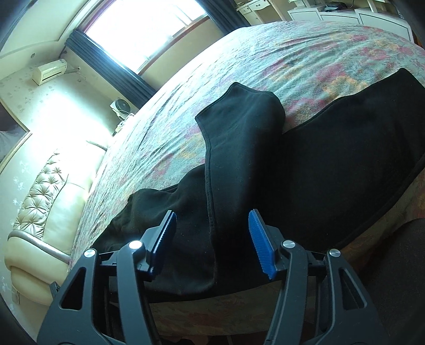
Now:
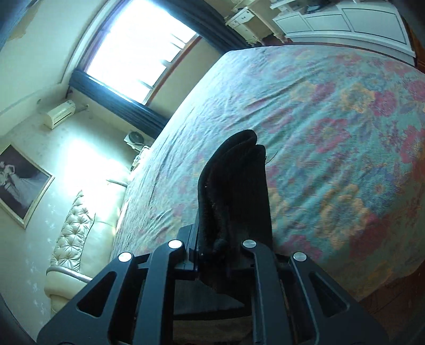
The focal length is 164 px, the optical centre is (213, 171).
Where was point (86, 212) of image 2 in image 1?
[59, 172]
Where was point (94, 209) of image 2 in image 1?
[68, 170]
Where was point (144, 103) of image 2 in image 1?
[137, 72]
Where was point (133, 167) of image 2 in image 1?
[115, 132]
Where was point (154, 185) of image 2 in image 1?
[148, 128]
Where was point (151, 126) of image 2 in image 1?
[139, 96]
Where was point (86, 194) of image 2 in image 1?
[62, 153]
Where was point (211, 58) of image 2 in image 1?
[214, 39]
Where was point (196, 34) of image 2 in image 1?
[205, 14]
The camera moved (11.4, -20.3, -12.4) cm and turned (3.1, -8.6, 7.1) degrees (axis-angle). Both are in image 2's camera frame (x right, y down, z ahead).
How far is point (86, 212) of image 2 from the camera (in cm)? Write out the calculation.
Same point in image 1: (59, 172)
Lens distortion: too large to triangulate
Estimated depth ~ 129.4 cm
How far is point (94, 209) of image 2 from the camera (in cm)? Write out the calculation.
Same point in image 1: (68, 170)
Lens distortion: too large to triangulate
Estimated depth ~ 137.7 cm
